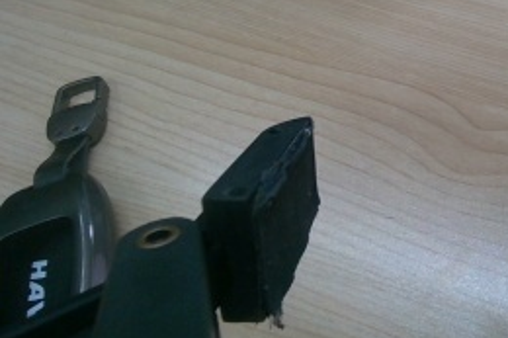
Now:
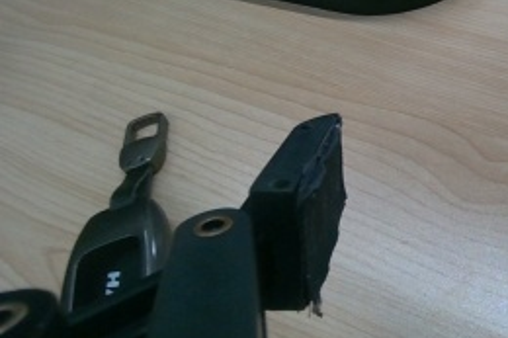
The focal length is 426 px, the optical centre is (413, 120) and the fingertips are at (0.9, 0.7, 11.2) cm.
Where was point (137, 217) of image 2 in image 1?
[70, 196]
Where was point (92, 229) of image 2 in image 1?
[11, 210]
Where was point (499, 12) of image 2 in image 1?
out of view
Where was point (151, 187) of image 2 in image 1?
[88, 161]
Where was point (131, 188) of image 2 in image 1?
[62, 162]
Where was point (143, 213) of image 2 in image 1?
[78, 191]
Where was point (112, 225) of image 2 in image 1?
[37, 205]
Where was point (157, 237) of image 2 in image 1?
[95, 218]
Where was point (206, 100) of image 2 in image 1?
[154, 64]
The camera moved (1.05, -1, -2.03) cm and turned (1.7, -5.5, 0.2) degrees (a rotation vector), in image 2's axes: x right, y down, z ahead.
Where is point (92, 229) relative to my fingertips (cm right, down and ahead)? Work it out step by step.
Match in image 1: (11, 210)
Lens distortion: small
Corrected for the turn = (11, 210) rotated by (-1.7, 5.5, -0.2) degrees = (80, 217)
Disparity in x = 80 - 92 = -12 px
Pixels from centre = 80 - 413 = -333 px
Depth = (focal length * move right - pixels from centre * move ahead) / disparity = (426 * 1.05 - (-333) * (-2.03)) / (-12) = (447.3 - 675.99) / (-12) = -228.69 / (-12) = 19.1 cm
Right of the camera = (x - centre x) * depth / focal length = (92 - 413) * 19.1 / 426 = -14.4 cm
Down from the camera = (y - centre y) * depth / focal length = (229 - 120) * 19.1 / 426 = 4.9 cm
From the fingertips = (right, down, depth) - fingertips = (-14.4, 4.9, 19.1) - (0.9, 0.7, 11.2) = (-15.3, 4.2, 7.9) cm
Is that point where the fingertips would close? no
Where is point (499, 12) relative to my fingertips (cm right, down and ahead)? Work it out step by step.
Match in image 1: out of view, so can't triangulate
Depth by eye ≈ 27.8 cm
Right of the camera = (x - centre x) * depth / focal length = (499 - 413) * 27.8 / 426 = 5.6 cm
Down from the camera = (y - centre y) * depth / focal length = (12 - 120) * 27.8 / 426 = -7.0 cm
From the fingertips = (right, down, depth) - fingertips = (5.6, -7.0, 27.8) - (0.9, 0.7, 11.2) = (4.7, -7.7, 16.6) cm
Is that point where the fingertips would close? no
